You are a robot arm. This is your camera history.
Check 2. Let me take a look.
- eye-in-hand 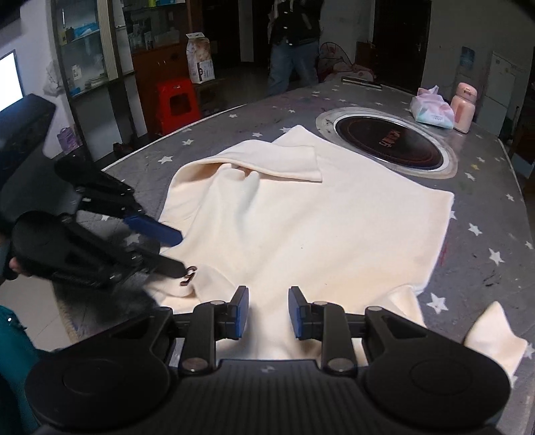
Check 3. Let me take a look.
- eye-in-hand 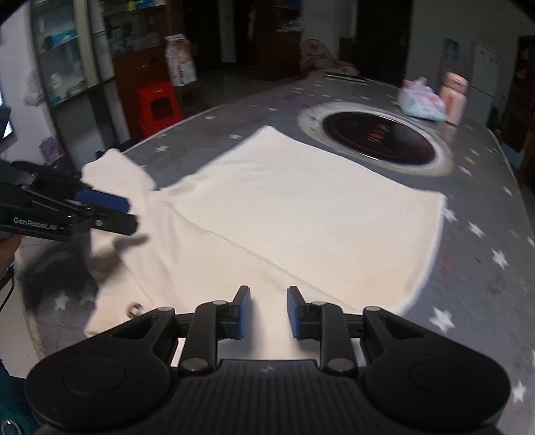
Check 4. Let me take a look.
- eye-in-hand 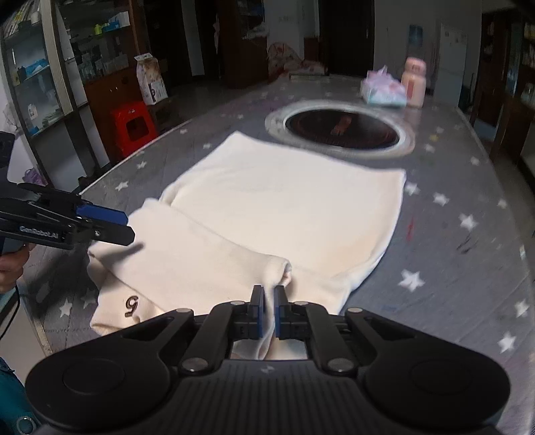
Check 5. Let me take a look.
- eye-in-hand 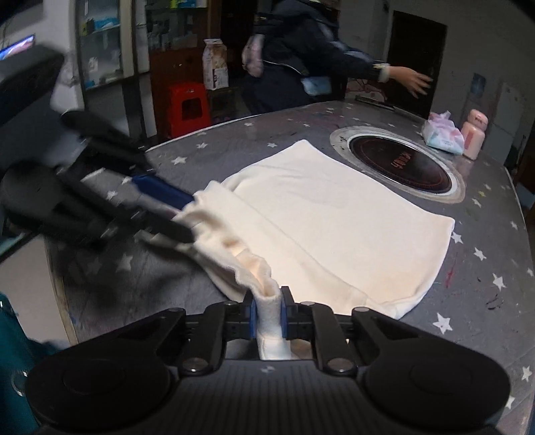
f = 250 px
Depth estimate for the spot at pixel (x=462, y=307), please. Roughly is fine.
0.2 m
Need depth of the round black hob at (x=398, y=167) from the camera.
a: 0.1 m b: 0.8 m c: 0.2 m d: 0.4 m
d
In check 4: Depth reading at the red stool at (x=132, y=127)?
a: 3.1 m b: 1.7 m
b
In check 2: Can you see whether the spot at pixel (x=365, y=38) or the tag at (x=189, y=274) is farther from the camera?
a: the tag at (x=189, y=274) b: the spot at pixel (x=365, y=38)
b
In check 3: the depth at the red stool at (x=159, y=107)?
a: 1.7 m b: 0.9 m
a
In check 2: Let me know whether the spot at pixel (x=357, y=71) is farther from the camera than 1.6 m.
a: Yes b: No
a
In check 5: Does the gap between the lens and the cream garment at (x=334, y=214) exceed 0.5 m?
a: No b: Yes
a
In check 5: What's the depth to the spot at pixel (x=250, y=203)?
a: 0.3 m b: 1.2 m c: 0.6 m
a
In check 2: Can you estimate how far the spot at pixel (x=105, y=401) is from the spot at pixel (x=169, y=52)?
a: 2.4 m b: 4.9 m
a
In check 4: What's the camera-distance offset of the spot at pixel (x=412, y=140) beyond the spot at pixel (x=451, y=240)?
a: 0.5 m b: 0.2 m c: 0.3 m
b
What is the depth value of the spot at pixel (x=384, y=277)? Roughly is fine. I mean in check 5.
0.2 m
